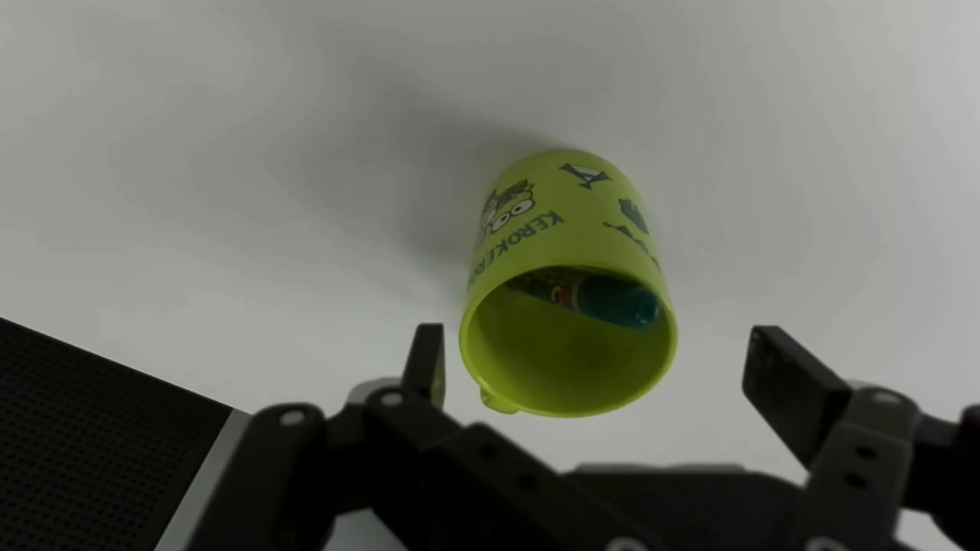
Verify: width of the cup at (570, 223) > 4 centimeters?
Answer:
Yes.
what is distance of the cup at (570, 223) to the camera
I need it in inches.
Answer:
Approximately 8.4 inches.
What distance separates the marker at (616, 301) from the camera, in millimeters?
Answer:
Approximately 198 millimeters.
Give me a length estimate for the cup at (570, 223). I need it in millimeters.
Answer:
Approximately 121 millimeters.
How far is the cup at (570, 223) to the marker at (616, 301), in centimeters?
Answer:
Approximately 3.6 centimeters.
